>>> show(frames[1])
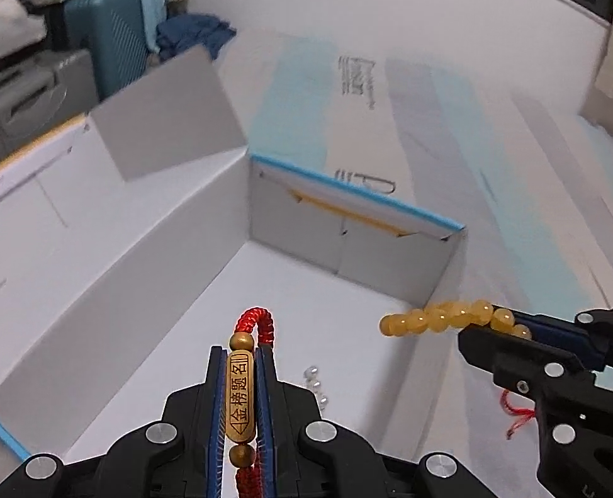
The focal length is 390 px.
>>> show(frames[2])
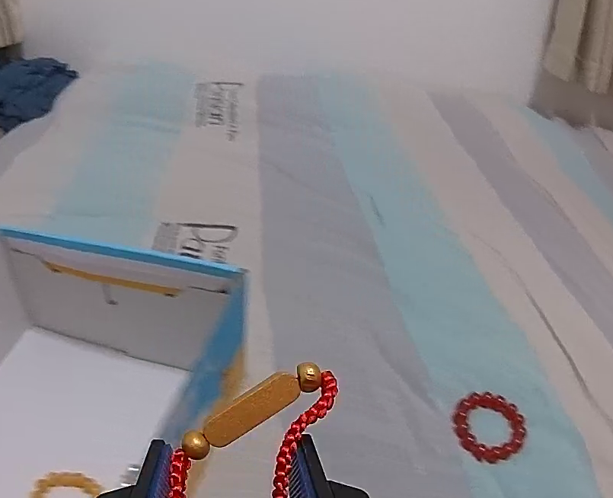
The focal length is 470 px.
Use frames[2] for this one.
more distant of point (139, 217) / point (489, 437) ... Point (139, 217).
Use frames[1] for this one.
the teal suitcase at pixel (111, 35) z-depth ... 70.5 cm.
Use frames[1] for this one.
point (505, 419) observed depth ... 33.3 cm.
